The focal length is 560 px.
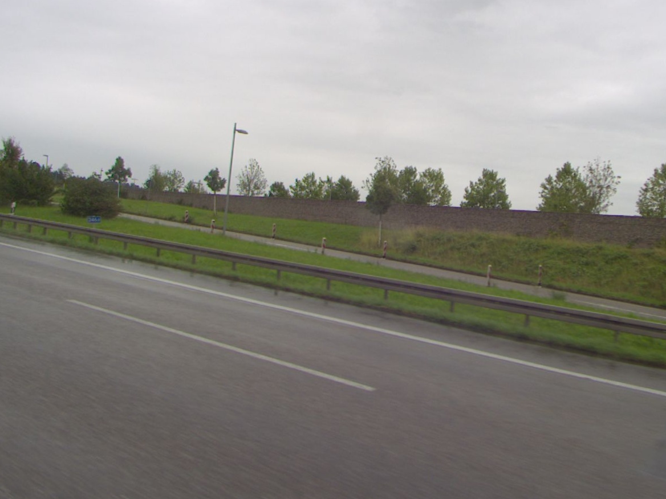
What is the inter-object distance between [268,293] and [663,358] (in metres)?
9.28

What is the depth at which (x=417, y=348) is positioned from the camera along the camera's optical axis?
8912mm

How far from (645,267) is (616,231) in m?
5.12

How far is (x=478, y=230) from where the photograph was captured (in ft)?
136

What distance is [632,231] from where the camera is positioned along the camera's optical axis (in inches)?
1291

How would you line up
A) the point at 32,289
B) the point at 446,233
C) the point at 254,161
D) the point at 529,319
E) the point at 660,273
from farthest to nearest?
the point at 254,161 > the point at 446,233 > the point at 660,273 > the point at 529,319 > the point at 32,289

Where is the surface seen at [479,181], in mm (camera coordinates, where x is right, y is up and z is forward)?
(18788, 8391, 70146)

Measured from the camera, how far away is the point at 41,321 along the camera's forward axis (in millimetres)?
7832

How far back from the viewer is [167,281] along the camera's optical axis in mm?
14615

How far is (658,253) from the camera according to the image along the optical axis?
29523 mm

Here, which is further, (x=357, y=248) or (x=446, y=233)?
(x=446, y=233)

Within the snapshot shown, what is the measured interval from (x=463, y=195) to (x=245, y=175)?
2699 cm

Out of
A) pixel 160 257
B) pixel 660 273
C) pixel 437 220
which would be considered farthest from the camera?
pixel 437 220

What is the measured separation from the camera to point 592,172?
122ft

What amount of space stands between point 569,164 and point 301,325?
58.4m

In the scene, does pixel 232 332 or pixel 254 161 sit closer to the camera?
pixel 232 332

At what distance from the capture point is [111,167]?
71.8 m

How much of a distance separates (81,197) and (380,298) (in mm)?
24396

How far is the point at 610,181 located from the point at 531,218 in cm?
583

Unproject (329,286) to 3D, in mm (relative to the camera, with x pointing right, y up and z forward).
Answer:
(-47, -1039, 16492)

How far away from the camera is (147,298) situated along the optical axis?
1138 cm

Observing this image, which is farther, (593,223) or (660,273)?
(593,223)

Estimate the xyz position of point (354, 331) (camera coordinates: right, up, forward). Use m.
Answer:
(0.41, -1.42, 10.16)
